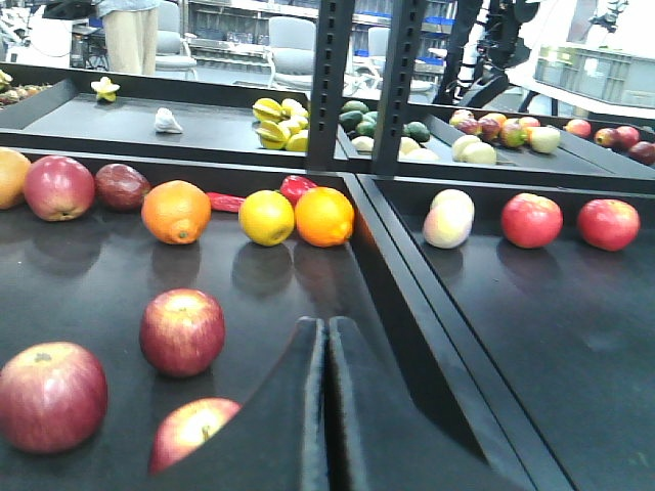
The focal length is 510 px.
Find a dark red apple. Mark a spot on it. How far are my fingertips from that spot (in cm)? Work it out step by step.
Where the fingertips would meet: at (326, 356), depth ≈ 12.0 cm
Dark red apple: at (530, 219), depth ≈ 84.9 cm
Ahead = object depth − fingertip depth = 84.9 − 12.0 = 72.9 cm
Right of the fingertips ≈ 34.1 cm
Down from the fingertips ≈ -4.8 cm
Straight-line distance = √(ahead² + right² + down²) = √(72.9² + 34.1² + (-4.8)²) = 80.6 cm
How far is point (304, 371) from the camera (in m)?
0.09
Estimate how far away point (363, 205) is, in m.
0.81
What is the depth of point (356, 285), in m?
0.70
